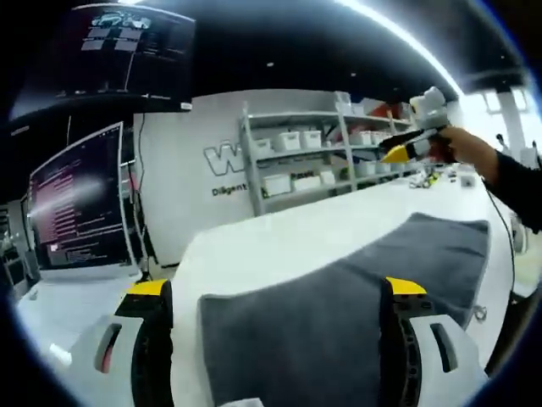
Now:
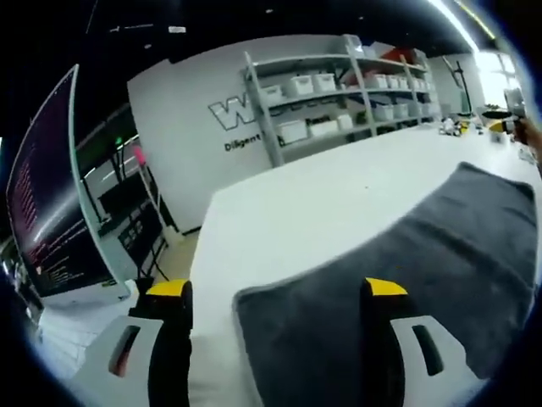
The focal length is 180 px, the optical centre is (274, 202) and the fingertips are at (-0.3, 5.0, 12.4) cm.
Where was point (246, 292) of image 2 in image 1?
[208, 297]
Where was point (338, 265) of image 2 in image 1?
[280, 289]
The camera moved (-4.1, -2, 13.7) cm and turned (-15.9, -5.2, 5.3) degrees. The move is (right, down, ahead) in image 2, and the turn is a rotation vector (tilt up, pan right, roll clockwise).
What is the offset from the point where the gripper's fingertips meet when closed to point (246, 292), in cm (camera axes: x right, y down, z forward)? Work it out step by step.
Same point in image 1: (208, 297)
Lens distortion: too large to triangulate
Estimated depth ≈ 25.1 cm
Right of the camera ≈ -4.2 cm
Down from the camera ≈ 13.8 cm
Offset = (right, down, depth) - fingertips = (-4.2, 13.8, 25.1) - (-0.3, 5.0, 12.4) = (-3.9, 8.8, 12.7) cm
Would closing now pinch that exact spot? no
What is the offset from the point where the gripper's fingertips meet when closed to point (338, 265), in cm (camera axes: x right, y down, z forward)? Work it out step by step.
Same point in image 1: (280, 289)
Lens distortion: too large to triangulate
Estimated depth ≈ 24.8 cm
Right of the camera ≈ 9.7 cm
Down from the camera ≈ 9.5 cm
Offset = (right, down, depth) - fingertips = (9.7, 9.5, 24.8) - (-0.3, 5.0, 12.4) = (10.0, 4.5, 12.4) cm
Would closing now pinch that exact spot? no
